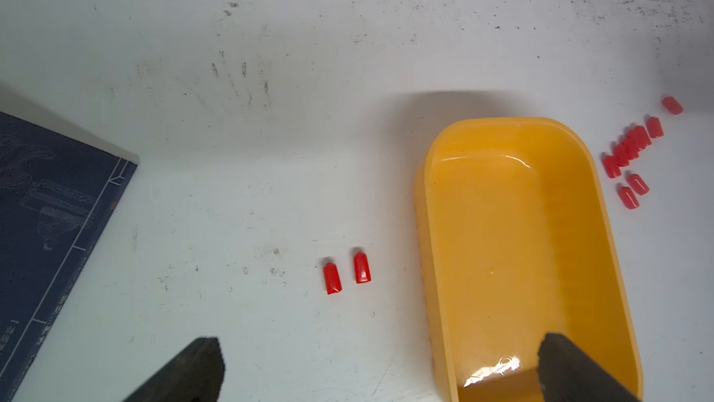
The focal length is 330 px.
forward reach from the fingertips to the dark blue booklet	14cm
required lateral move for the dark blue booklet	left
